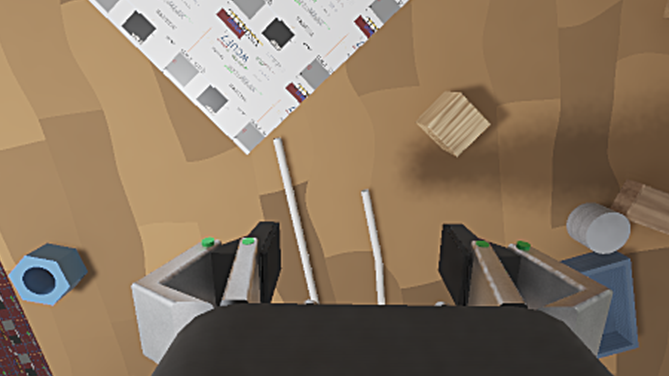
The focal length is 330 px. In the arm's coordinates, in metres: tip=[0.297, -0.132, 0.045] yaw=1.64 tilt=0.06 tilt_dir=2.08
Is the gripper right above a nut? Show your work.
Nut: pixel (42, 280)
Spot straight below the gripper: (343, 176)
Offset right in the picture ≈ -0.242 m
Offset up in the picture ≈ -0.083 m
Picture right, in the arm's axes = (cos(yaw), sin(yaw)) = (cos(1.64), sin(1.64)) = (-0.069, 0.998)
Picture up, in the arm's axes = (-sin(yaw), cos(yaw)) = (-0.998, -0.069)
Move = offset right · picture right + offset up · picture up = -0.242 · (-0.069, 0.998) + (-0.083) · (-0.998, -0.069) = (0.100, -0.236) m
Goal = tip + move = (0.297, -0.132) + (0.100, -0.236) = (0.397, -0.368) m
Length of the move = √(0.100² + (-0.236)²) = 0.256 m
Lined up (within 0.02 m)? 0.256 ≥ 0.02, so no
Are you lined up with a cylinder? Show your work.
Cylinder: pixel (598, 228)
Spot straight below the gripper: (343, 176)
Offset right in the picture ≈ 0.200 m
Offset up in the picture ≈ -0.037 m
Picture right, in the arm's axes = (cos(yaw), sin(yaw)) = (cos(1.64), sin(1.64)) = (-0.069, 0.998)
Picture up, in the arm's axes = (-sin(yaw), cos(yaw)) = (-0.998, -0.069)
Move = offset right · picture right + offset up · picture up = 0.200 · (-0.069, 0.998) + (-0.037) · (-0.998, -0.069) = (0.023, 0.202) m
Goal = tip + move = (0.297, -0.132) + (0.023, 0.202) = (0.320, 0.070) m
Length of the move = √(0.023² + 0.202²) = 0.203 m
Lined up (within 0.02 m)? 0.203 ≥ 0.02, so no
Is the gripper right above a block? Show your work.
Block: pixel (452, 122)
Spot straight below the gripper: (343, 176)
Offset right in the picture ≈ 0.071 m
Offset up in the picture ≈ 0.047 m
Picture right, in the arm's axes = (cos(yaw), sin(yaw)) = (cos(1.64), sin(1.64)) = (-0.069, 0.998)
Picture up, in the arm's axes = (-sin(yaw), cos(yaw)) = (-0.998, -0.069)
Move = offset right · picture right + offset up · picture up = 0.071 · (-0.069, 0.998) + 0.047 · (-0.998, -0.069) = (-0.052, 0.068) m
Goal = tip + move = (0.297, -0.132) + (-0.052, 0.068) = (0.245, -0.064) m
Length of the move = √((-0.052)² + 0.068²) = 0.086 m
Lined up (within 0.02 m)? 0.086 ≥ 0.02, so no
